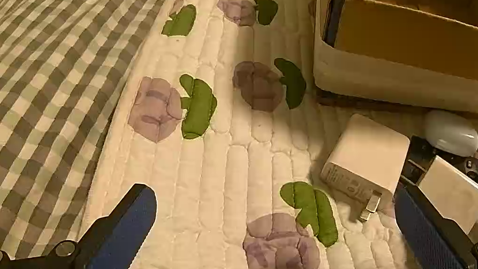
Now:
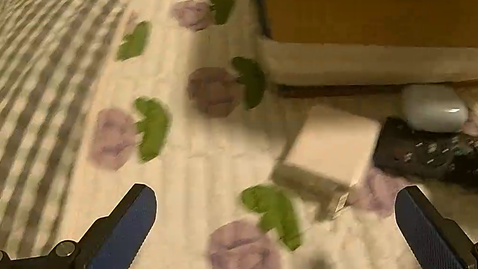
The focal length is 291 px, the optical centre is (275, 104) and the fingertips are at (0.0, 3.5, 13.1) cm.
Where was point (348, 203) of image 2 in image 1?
[378, 208]
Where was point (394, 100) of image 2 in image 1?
[418, 121]
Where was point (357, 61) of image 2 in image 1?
[395, 79]
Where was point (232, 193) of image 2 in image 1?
[272, 185]
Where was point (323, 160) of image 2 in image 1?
[361, 165]
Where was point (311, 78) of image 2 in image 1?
[353, 88]
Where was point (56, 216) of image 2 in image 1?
[81, 185]
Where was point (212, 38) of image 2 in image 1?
[257, 36]
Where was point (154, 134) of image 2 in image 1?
[198, 114]
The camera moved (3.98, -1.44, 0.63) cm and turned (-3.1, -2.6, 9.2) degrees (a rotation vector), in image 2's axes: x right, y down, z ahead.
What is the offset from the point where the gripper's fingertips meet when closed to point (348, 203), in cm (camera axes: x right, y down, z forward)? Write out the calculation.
In image 1: (378, 208)
Lens distortion: too large to triangulate
Depth ≈ 16.8 cm
Right of the camera ≈ 4.5 cm
Down from the camera ≈ 6.1 cm
Offset = (right, down, depth) - fingertips = (4.5, 6.1, 16.8) - (0.0, 3.5, 13.1) = (4.5, 2.6, 3.7) cm
If I closed now, would that point be between the fingertips? no
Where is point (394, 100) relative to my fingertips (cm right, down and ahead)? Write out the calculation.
In image 1: (418, 121)
Lens distortion: too large to triangulate
Depth ≈ 21.4 cm
Right of the camera ≈ 9.4 cm
Down from the camera ≈ -0.3 cm
Offset = (right, down, depth) - fingertips = (9.4, -0.3, 21.4) - (0.0, 3.5, 13.1) = (9.4, -3.8, 8.3) cm
If I closed now, would that point be between the fingertips? no
